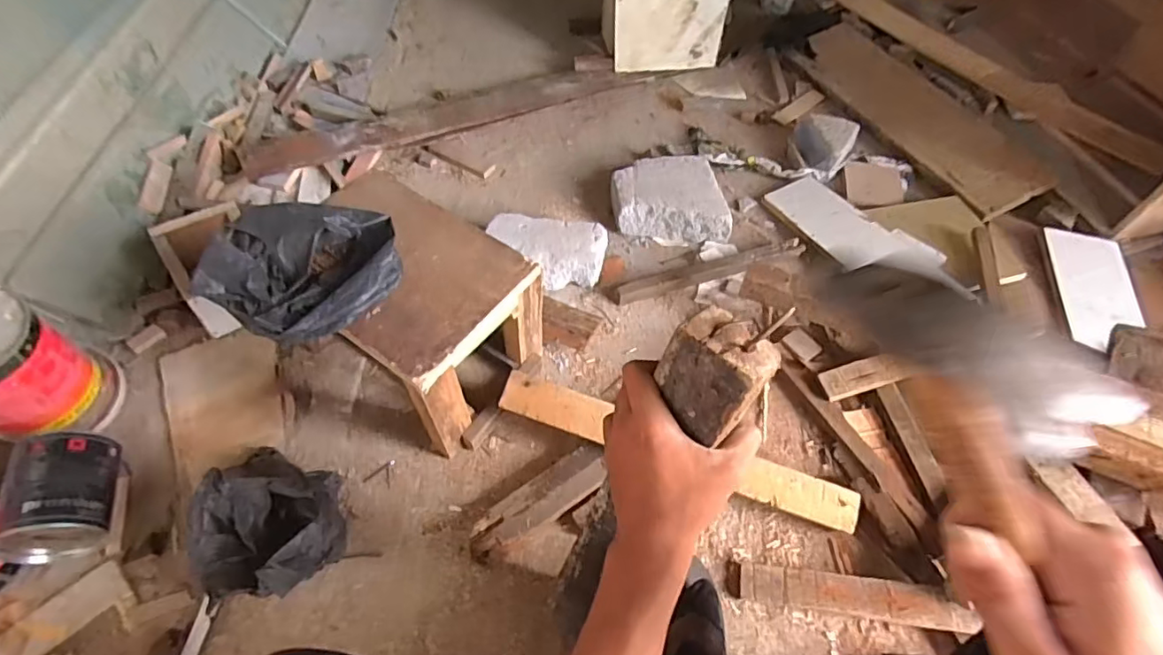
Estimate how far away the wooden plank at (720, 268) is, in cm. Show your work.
Opposite edges: (613, 296), (801, 245)
True span ≈ 34.7 cm
Span in pixels = sqrt((801 - 613)^2 + (296 - 245)^2) = 195 px
Focal length ≈ 560 px
Distance from the camera = focal length * true span / span in pixels = 560 * 34.7 / 195 = 99.7 cm
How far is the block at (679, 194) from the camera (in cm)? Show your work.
Opposite edges: (611, 200), (727, 201)
True span ≈ 22.4 cm
Span in pixels = sqrt((727 - 611)^2 + (201 - 200)^2) = 116 px
Distance from the camera = focal length * true span / span in pixels = 560 * 22.4 / 116 = 108.1 cm
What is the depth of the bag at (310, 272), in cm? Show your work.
Opposite edges: (191, 275), (401, 275)
True span ≈ 25.0 cm
Span in pixels = 401 - 191 = 210 px
Distance from the camera = focal length * true span / span in pixels = 560 * 25.0 / 210 = 66.7 cm
